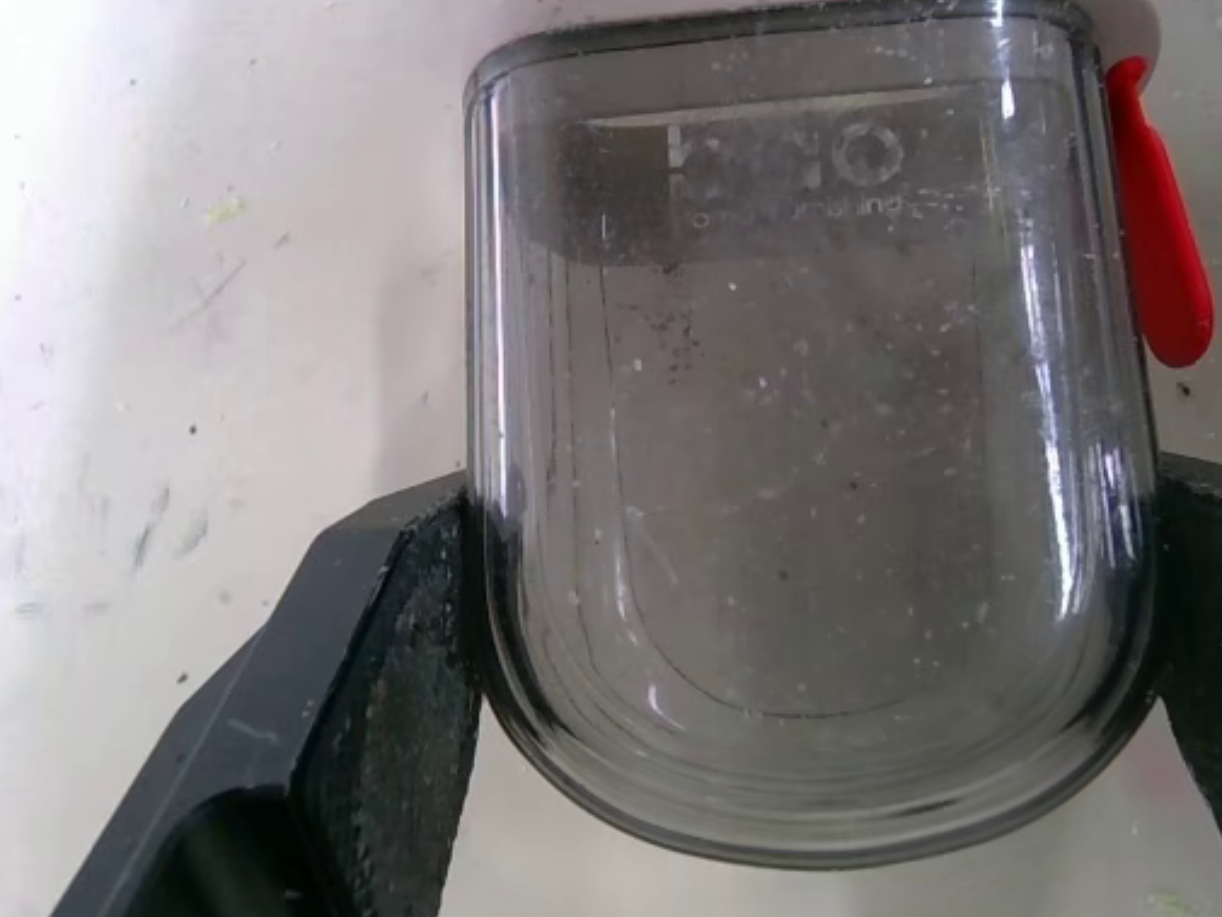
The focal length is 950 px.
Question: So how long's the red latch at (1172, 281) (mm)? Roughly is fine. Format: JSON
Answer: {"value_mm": 31}

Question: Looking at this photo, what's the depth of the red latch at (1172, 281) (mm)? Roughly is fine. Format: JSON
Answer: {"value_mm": 92}

